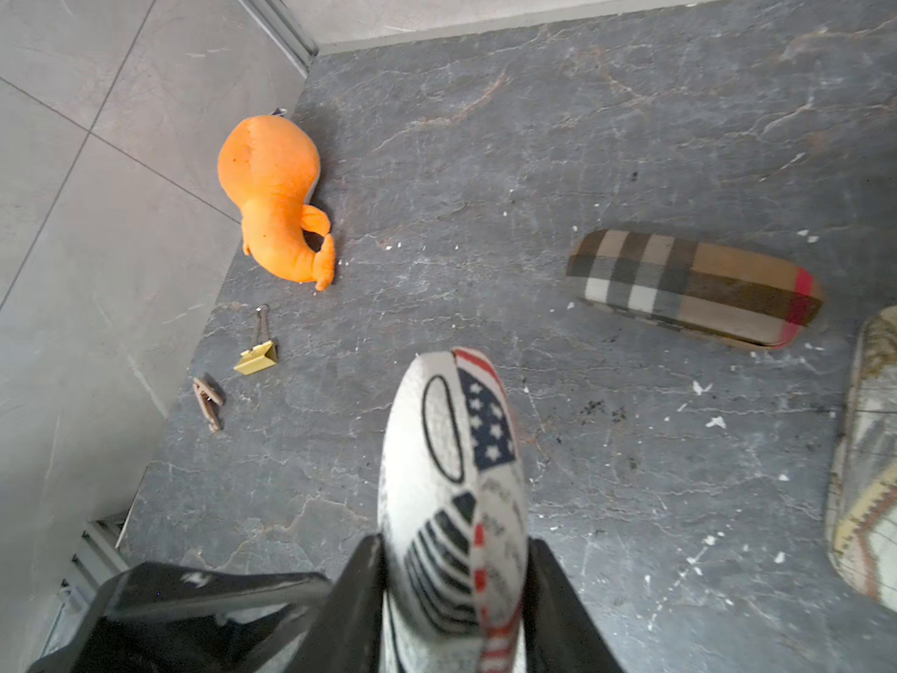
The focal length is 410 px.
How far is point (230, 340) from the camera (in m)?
0.538
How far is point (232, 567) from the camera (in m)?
0.436
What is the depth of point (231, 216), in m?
0.641
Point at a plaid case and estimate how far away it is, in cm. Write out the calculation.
Pixel: (743, 296)
Edge pixels: (684, 328), (705, 243)
Apparent size = sqrt((705 - 684)**2 + (328 - 243)**2) = 88 px
Actual size ~ 6.0 cm
Distance from the camera = focal length * actual size / apparent size = 410 * 6.0 / 88 = 28.0 cm
